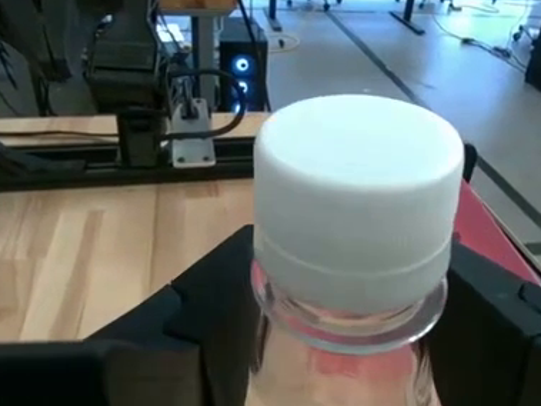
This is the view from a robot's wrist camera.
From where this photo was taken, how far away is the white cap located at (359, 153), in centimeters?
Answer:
About 5.9 centimeters.
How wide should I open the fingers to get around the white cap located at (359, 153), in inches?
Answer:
I'd estimate 1.0 inches.
